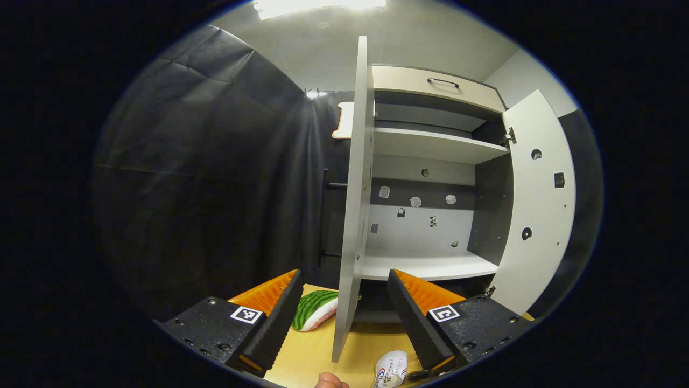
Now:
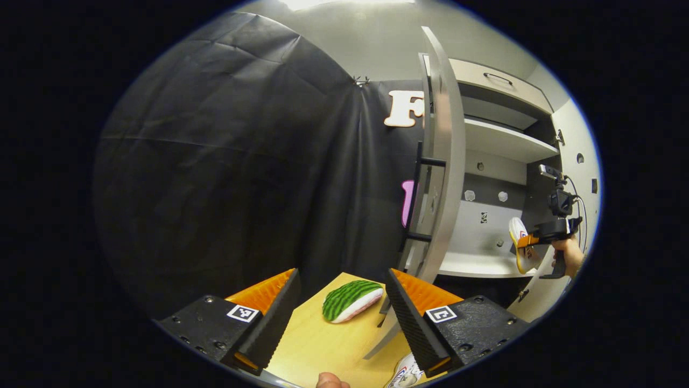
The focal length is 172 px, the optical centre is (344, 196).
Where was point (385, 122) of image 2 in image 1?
[333, 134]
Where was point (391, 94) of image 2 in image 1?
[340, 105]
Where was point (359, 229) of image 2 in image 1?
[313, 242]
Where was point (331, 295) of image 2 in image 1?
hidden
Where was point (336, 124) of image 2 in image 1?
[283, 140]
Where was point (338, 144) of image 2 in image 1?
[286, 160]
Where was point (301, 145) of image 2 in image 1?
[248, 165]
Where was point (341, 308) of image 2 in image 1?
[304, 317]
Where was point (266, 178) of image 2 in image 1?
[216, 200]
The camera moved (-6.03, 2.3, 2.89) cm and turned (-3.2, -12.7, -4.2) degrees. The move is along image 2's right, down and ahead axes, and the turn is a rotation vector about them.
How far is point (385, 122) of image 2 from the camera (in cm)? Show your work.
Same point in image 1: (333, 134)
Lens distortion: too large to triangulate
Estimated depth: about 80.4 cm
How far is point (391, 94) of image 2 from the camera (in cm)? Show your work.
Same point in image 1: (340, 105)
Lens distortion: too large to triangulate
Estimated depth: about 78.8 cm
